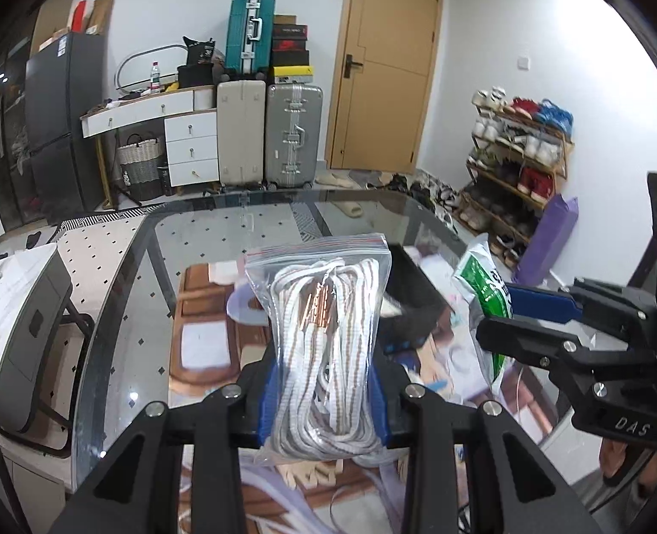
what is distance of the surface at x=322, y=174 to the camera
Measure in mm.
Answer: 2049 millimetres
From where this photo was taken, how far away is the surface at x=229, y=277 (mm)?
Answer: 353 millimetres
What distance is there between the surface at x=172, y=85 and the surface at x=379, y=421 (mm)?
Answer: 1805 millimetres
